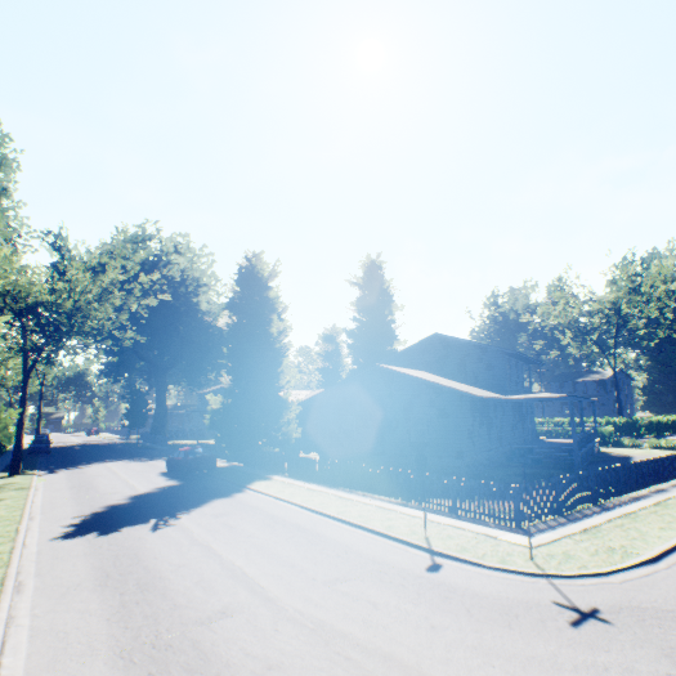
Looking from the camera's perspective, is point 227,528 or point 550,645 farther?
point 227,528

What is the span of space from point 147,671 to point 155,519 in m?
9.93

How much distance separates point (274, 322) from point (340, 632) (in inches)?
954

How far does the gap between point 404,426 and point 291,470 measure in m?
7.27

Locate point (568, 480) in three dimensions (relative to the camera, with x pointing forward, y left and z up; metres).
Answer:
(14.50, -8.30, -5.19)

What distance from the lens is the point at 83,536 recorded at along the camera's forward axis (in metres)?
13.2

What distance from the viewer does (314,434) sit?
4733 centimetres

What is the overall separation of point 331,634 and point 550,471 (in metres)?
21.4

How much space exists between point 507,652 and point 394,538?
5905 millimetres

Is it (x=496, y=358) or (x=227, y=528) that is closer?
(x=227, y=528)

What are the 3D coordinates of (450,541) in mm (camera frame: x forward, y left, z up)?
(11198, -3101, -5642)

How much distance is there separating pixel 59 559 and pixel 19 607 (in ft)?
9.79

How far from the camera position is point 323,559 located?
10399 millimetres

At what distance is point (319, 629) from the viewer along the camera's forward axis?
7.00 metres

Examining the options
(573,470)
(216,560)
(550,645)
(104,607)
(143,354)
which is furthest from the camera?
(143,354)

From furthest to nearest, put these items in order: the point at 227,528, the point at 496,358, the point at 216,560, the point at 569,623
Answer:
the point at 496,358 → the point at 227,528 → the point at 216,560 → the point at 569,623

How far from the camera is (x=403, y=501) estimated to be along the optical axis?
16.4 meters

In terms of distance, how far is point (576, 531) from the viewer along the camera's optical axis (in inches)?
465

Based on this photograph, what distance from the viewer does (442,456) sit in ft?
75.6

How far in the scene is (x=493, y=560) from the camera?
31.7 ft

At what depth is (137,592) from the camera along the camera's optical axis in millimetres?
8764

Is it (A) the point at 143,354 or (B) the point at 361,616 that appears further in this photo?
(A) the point at 143,354

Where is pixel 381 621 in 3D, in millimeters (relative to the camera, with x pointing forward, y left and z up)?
(7185, -782, -5016)
